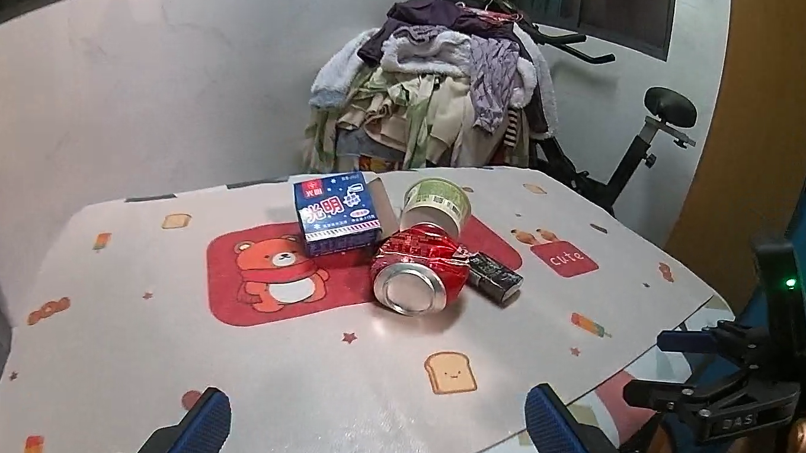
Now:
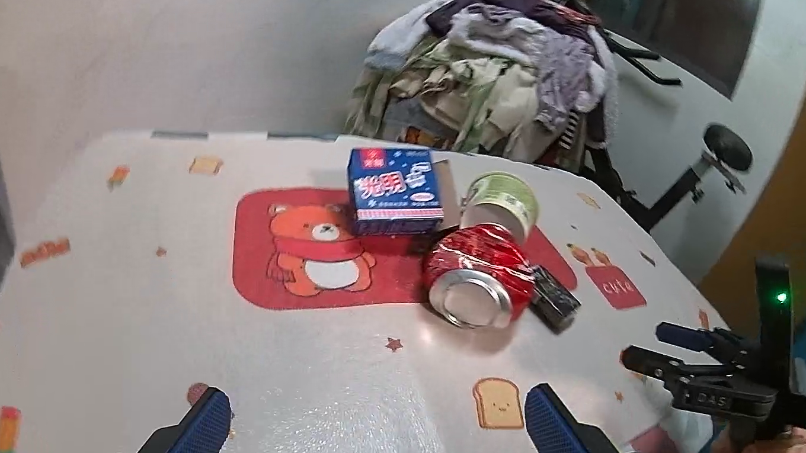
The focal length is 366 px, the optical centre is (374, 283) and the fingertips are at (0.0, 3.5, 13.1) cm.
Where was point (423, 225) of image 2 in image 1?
[366, 238]
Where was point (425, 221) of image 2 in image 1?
[366, 233]
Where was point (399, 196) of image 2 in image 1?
[340, 216]
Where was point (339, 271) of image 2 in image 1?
[298, 288]
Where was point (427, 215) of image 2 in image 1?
[366, 228]
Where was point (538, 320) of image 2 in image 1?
[483, 298]
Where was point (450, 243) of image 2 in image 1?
[389, 247]
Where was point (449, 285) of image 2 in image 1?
[386, 279]
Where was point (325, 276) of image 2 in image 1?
[286, 293]
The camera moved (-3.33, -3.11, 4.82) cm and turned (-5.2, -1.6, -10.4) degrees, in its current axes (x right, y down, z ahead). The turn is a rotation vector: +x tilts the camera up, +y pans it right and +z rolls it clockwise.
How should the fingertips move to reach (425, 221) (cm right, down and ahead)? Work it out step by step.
Match in image 1: (366, 233)
Lens distortion: small
With the camera's turn undone = (366, 233) rotated by (5.2, 1.6, 10.4) degrees = (388, 199)
Disparity in x = 388 - 425 = -37 px
Pixels from centre = 388 - 374 = 14 px
Depth = (focal length * move right - pixels from centre * move ahead) / disparity = (366 * (-3.33) - 14 * 4.82) / (-37) = (-1218.78 - 67.48) / (-37) = -1286.26 / (-37) = 34.8 cm
Right of the camera ≈ 4.9 cm
Down from the camera ≈ -6.1 cm
From the fingertips = (right, down, depth) - fingertips = (4.9, -6.1, 34.8) - (0.0, 3.5, 13.1) = (4.9, -9.6, 21.7) cm
Would closing now pinch that exact spot? no
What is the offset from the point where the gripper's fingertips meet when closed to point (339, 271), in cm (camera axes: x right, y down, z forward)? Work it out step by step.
Match in image 1: (298, 288)
Lens distortion: small
With the camera's turn undone = (298, 288) rotated by (5.2, 1.6, 10.4) degrees = (312, 242)
Disparity in y = 242 - 271 = -29 px
Pixels from centre = 242 - 283 = -41 px
Depth = (focal length * move down - pixels from centre * move ahead) / disparity = (366 * (-3.11) - (-41) * 4.82) / (-29) = (-1138.26 - (-197.62)) / (-29) = -940.64 / (-29) = 32.4 cm
Right of the camera = (x - centre x) * depth / focal length = (339 - 374) * 32.4 / 366 = -3.1 cm
Down from the camera = (y - centre y) * depth / focal length = (271 - 283) * 32.4 / 366 = -1.1 cm
From the fingertips = (right, down, depth) - fingertips = (-3.1, -1.1, 32.4) - (0.0, 3.5, 13.1) = (-3.1, -4.6, 19.3) cm
Would closing now pinch that exact spot? no
